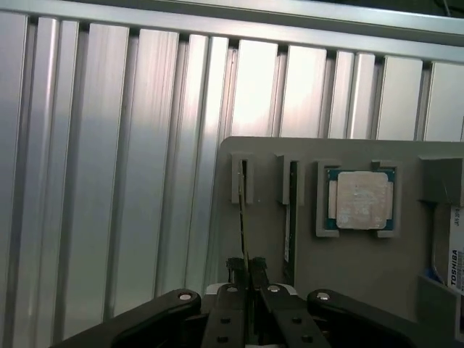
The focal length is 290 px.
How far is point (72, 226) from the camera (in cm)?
22.5
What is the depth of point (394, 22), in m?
0.229
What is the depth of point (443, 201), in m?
0.201
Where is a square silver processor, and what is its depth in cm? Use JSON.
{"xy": [363, 208], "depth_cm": 20.9}
